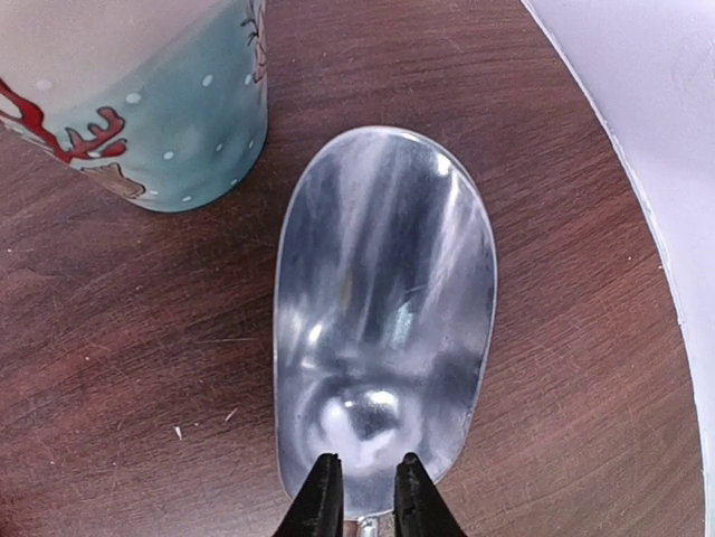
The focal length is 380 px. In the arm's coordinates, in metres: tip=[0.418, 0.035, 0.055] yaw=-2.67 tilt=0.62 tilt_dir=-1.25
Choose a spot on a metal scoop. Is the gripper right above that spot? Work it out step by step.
Metal scoop: at (355, 307)
Going straight down, the gripper lands at: (357, 432)
Error right in the image ≈ -0.004 m
Error up in the image ≈ 0.043 m
Image right, in the arm's axes = (cos(yaw), sin(yaw)) = (cos(-2.67), sin(-2.67)) = (-0.891, -0.454)
Image up, in the arm's axes = (-sin(yaw), cos(yaw)) = (0.454, -0.891)
Move = error right * image right + error up * image up = -0.004 * (-0.891, -0.454) + 0.043 * (0.454, -0.891) = (0.023, -0.036) m
New position = tip + move = (0.418, 0.035) + (0.023, -0.036) = (0.441, -0.001) m
Distance to move = sqrt(0.023^2 + (-0.036)^2) = 0.043 m
Lined up (within 0.02 m)? 0.043 >= 0.02, so no
